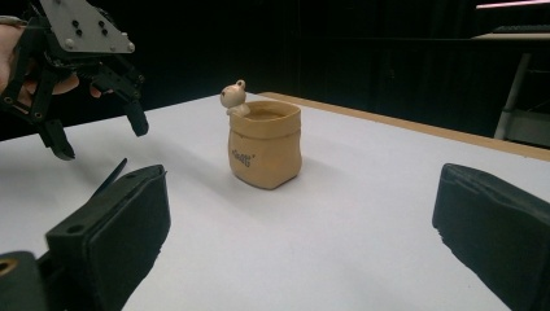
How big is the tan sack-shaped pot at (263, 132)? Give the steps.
Real size ≈ 7.6 cm
Edges: (228, 145), (298, 145)
Size in pixels = 298 - 228 = 70 px
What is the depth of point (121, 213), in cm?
6.4
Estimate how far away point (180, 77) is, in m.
1.165
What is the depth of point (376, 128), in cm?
45.2
